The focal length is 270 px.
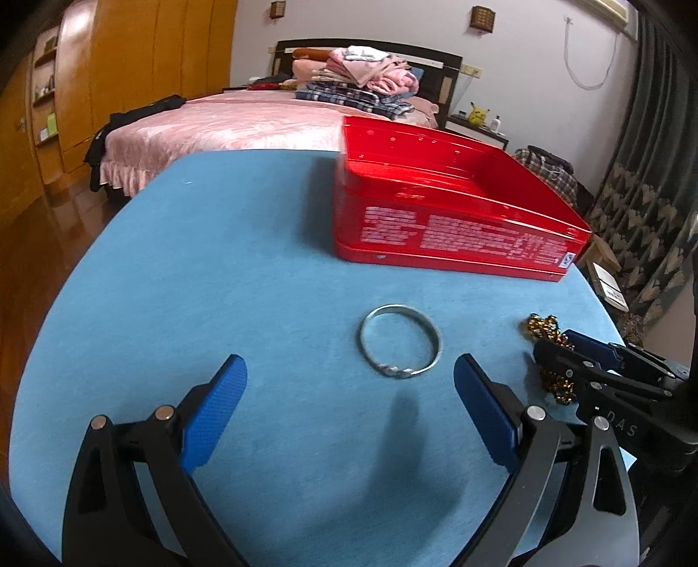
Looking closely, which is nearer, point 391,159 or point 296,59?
point 391,159

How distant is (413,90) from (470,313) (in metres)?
1.56

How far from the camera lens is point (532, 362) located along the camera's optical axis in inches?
6.00

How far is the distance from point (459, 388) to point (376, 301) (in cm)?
8.4

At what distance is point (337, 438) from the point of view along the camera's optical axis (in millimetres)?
111

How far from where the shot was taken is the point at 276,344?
143mm

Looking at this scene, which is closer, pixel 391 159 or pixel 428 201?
pixel 428 201

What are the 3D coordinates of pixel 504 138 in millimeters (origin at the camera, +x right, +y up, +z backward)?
(1098, 1068, -1488)

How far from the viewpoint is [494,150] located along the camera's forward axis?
331 mm

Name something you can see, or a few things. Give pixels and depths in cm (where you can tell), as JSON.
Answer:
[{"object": "silver bangle", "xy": [395, 372]}, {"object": "pink bed", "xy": [227, 127], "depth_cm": 61.2}, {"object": "necklace", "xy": [539, 325]}, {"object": "blue tablecloth", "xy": [218, 271], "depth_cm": 17.6}, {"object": "wooden wardrobe", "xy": [131, 66]}]

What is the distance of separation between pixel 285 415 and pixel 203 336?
6.7 cm

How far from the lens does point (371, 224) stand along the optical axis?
17.6 centimetres

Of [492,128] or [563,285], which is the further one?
[492,128]

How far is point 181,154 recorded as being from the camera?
0.59 m

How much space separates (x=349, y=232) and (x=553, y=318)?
0.555ft

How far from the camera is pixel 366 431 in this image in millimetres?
115

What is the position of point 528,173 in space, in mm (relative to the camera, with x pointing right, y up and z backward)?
(234, 150, -276)

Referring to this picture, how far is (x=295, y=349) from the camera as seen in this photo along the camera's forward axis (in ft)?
0.47
